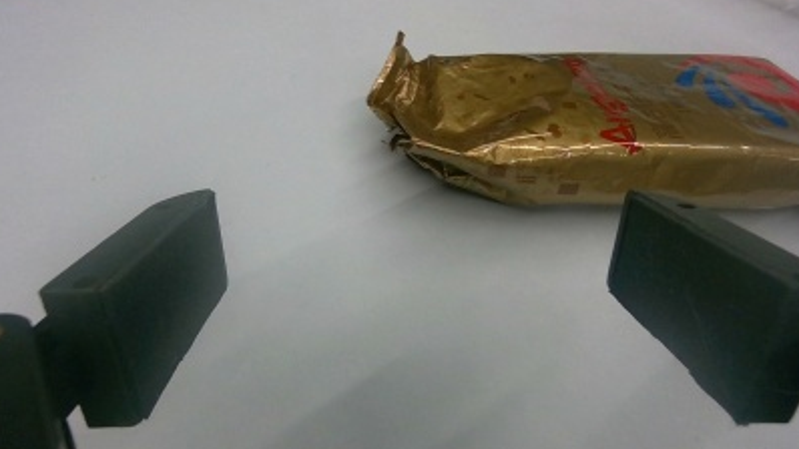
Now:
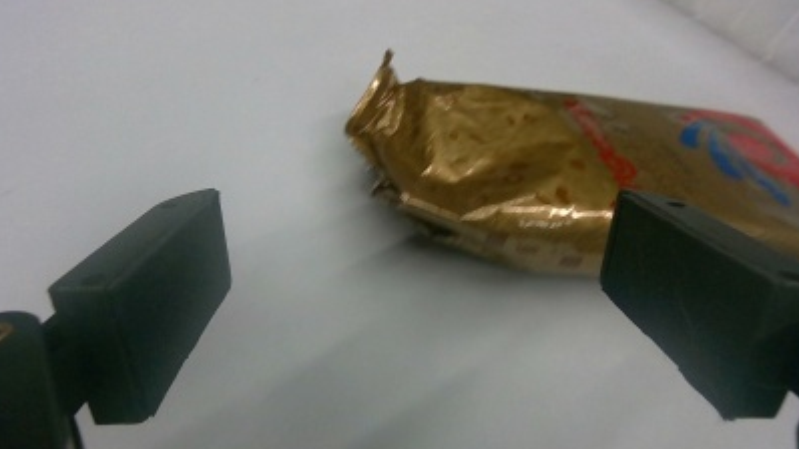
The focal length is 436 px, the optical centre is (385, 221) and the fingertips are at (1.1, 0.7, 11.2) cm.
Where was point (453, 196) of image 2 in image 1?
[459, 140]
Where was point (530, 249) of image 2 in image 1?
[529, 178]
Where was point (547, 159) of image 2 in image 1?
[542, 104]
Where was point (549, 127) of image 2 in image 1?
[546, 80]
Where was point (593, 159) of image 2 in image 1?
[585, 101]
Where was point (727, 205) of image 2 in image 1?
[718, 129]
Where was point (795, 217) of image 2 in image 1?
[794, 135]
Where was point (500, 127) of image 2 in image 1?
[503, 85]
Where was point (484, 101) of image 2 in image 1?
[489, 67]
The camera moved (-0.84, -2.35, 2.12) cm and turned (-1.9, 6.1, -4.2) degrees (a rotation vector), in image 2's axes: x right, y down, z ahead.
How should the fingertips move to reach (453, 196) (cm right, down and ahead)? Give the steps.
In image 1: (459, 140)
Lens distortion: small
Corrected for the turn = (459, 140) rotated by (1.9, -6.1, 4.2) degrees = (418, 130)
Disparity in y = 130 - 196 = -66 px
Pixels from centre = 130 - 221 = -91 px
Depth = (focal length × move down - pixels from centre × move ahead) / disparity = (436 × (-2.35) - (-91) × 2.12) / (-66) = (-1024.6 - (-192.92)) / (-66) = -831.68 / (-66) = 12.6 cm
Right of the camera = (x - centre x) × depth / focal length = (453 - 385) × 12.6 / 436 = 2.0 cm
Down from the camera = (y - centre y) × depth / focal length = (196 - 221) × 12.6 / 436 = -0.7 cm
From the fingertips = (right, down, depth) - fingertips = (2.0, -0.7, 12.6) - (1.1, 0.7, 11.2) = (0.9, -1.4, 1.4) cm
Between the fingers? no
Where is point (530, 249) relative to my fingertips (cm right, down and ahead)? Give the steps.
In image 1: (529, 178)
Lens distortion: small
Corrected for the turn = (529, 178) rotated by (1.9, -6.1, 4.2) degrees = (483, 174)
Disparity in y = 174 - 249 = -75 px
Pixels from centre = 174 - 221 = -47 px
Depth = (focal length × move down - pixels from centre × move ahead) / disparity = (436 × (-2.35) - (-47) × 2.12) / (-75) = (-1024.6 - (-99.64)) / (-75) = -924.96 / (-75) = 12.3 cm
Right of the camera = (x - centre x) × depth / focal length = (530 - 385) × 12.3 / 436 = 4.1 cm
Down from the camera = (y - centre y) × depth / focal length = (249 - 221) × 12.3 / 436 = 0.8 cm
From the fingertips = (right, down, depth) - fingertips = (4.1, 0.8, 12.3) - (1.1, 0.7, 11.2) = (3.0, 0.1, 1.1) cm
Between the fingers? maybe
